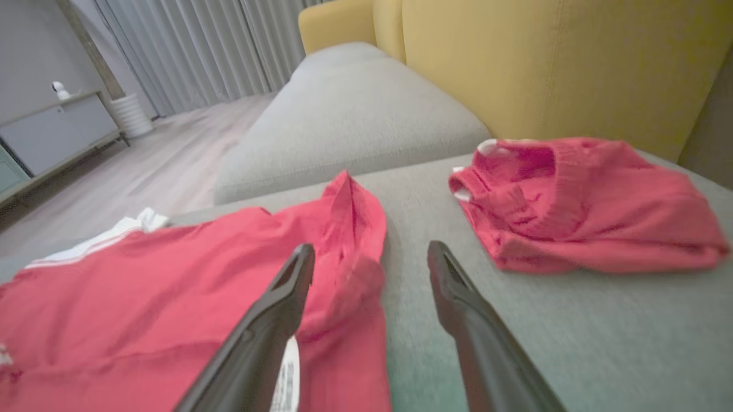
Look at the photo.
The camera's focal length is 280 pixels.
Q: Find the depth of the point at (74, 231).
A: roughly 50.6 inches
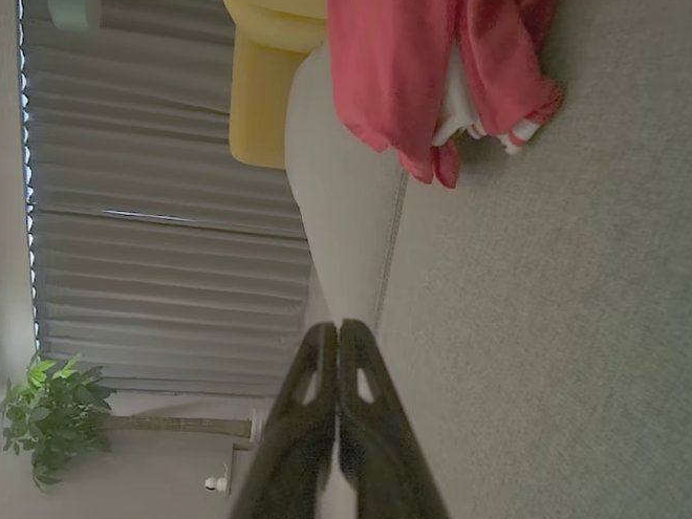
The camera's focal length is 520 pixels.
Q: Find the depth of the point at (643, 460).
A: roughly 5.8 inches
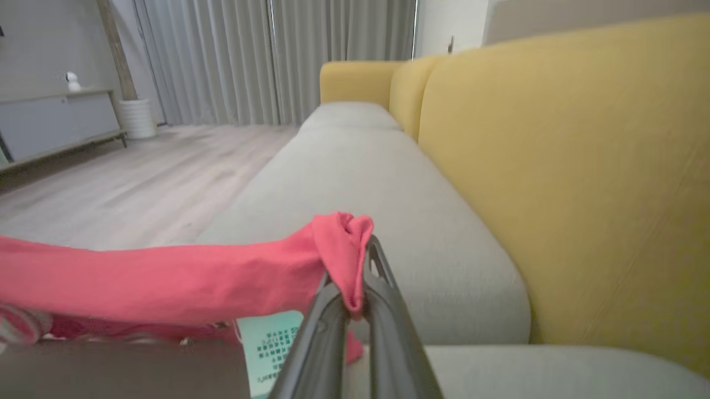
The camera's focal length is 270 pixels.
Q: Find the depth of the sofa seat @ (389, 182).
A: roughly 25.6 inches
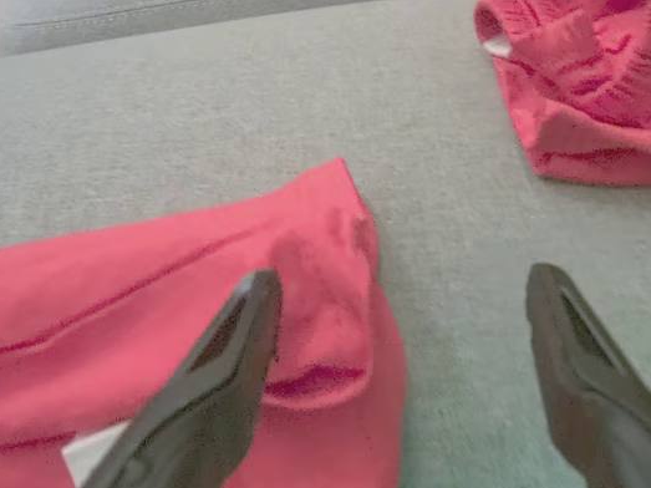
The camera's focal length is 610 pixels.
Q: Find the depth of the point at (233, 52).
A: roughly 12.7 inches
